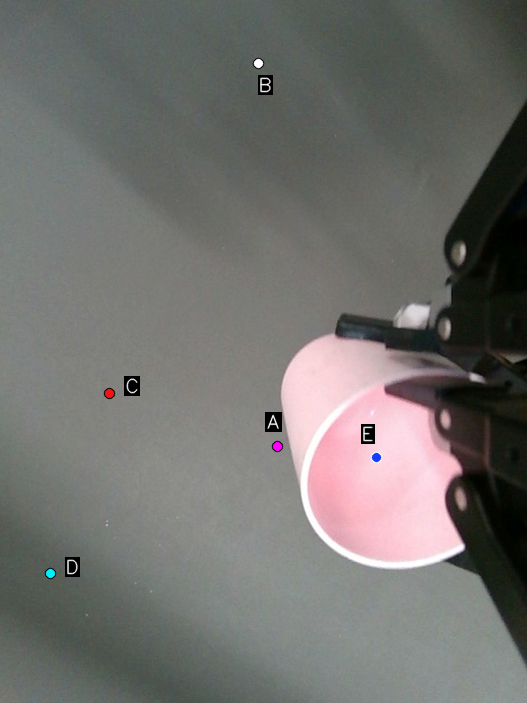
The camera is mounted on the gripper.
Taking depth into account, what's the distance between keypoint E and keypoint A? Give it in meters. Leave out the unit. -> 0.378
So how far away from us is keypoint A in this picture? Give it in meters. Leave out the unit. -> 0.580
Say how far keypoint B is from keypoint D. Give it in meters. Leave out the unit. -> 0.645
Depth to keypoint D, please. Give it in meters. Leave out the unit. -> 0.511
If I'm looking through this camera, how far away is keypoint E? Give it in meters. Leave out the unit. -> 0.210
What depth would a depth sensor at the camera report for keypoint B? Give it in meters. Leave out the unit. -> 0.532
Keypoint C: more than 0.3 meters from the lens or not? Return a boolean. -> True
